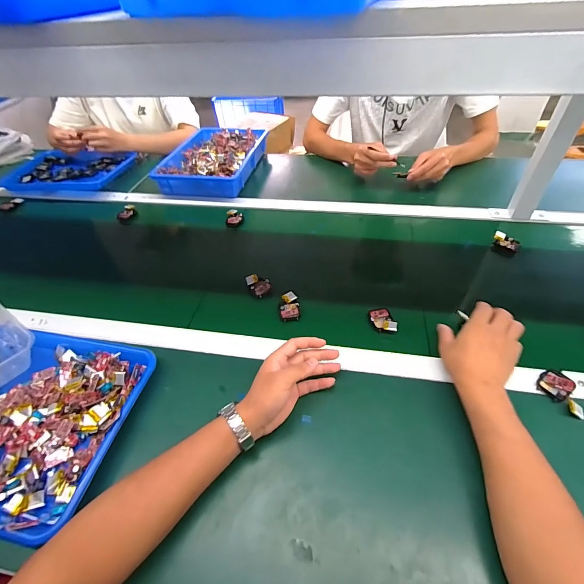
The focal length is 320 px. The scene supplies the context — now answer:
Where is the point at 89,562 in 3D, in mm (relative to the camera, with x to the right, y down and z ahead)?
(-191, 255, 305)

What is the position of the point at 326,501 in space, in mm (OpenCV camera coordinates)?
(41, 245, 378)

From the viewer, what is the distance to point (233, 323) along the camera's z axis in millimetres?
569

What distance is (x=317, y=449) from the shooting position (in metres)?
0.424

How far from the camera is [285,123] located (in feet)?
7.687

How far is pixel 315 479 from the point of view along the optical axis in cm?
39.7

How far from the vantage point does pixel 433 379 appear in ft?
1.527

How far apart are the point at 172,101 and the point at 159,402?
3.202 ft

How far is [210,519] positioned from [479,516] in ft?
0.976

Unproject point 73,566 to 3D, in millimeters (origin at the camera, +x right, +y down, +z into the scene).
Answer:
(-201, 253, 299)

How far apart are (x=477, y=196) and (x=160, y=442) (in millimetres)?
1069

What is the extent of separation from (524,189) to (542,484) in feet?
1.962

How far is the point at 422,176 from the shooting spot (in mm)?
798

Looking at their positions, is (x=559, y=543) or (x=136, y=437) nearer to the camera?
(x=559, y=543)

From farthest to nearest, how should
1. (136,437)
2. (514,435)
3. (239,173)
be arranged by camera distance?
(239,173) > (136,437) > (514,435)

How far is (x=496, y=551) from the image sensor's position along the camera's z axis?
329 mm

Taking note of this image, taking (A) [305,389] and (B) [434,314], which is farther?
(B) [434,314]

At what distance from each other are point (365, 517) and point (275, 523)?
10.1 centimetres

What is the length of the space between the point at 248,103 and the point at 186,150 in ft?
6.060

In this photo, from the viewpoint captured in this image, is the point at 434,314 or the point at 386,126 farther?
the point at 386,126

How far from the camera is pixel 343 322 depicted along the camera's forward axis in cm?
56.3

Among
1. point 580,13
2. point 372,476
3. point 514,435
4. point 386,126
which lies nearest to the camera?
point 580,13

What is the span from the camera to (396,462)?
40.4 centimetres
